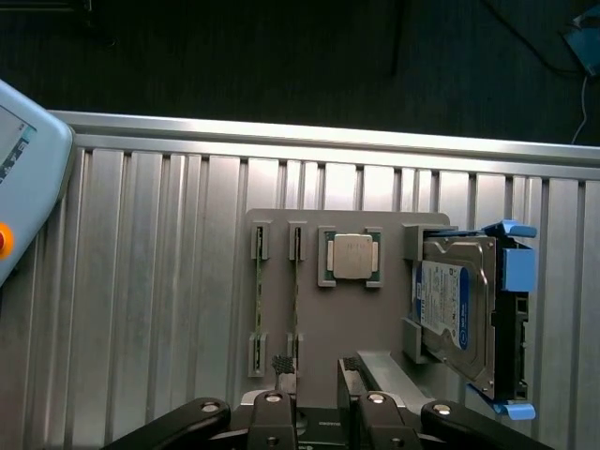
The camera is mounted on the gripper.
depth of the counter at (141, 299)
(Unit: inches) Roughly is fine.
about 15 inches
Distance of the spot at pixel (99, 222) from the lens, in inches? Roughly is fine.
about 15 inches
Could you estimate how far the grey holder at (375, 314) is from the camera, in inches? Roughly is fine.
about 15 inches
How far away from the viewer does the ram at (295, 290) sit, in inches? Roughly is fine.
about 14 inches
